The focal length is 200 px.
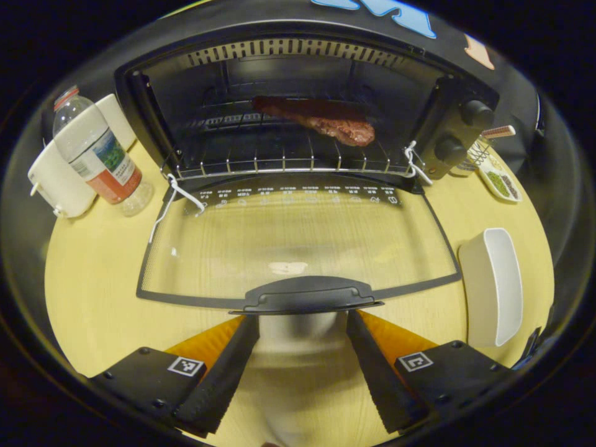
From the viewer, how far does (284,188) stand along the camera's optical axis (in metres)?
0.214

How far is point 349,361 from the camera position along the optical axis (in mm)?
126

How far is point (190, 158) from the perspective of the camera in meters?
0.193

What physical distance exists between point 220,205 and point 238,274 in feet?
0.287

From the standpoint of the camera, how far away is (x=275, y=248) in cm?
17.9

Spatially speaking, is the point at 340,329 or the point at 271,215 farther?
the point at 271,215

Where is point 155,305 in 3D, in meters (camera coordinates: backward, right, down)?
(-0.144, -0.142, 0.092)

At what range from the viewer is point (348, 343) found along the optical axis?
0.448ft

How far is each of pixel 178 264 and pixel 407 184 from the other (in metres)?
0.269

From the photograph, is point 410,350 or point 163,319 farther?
point 163,319

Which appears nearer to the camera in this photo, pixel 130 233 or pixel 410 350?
pixel 410 350

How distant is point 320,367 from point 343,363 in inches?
0.79

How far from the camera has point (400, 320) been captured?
5.63 inches

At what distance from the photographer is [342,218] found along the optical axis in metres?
0.197

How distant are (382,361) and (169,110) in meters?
0.267

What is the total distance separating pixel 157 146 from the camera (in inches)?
5.69

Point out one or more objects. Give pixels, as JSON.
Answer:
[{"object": "open electric oven", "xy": [295, 75]}]

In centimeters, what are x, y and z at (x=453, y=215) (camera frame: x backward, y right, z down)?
(-20.5, 20.7, -1.4)
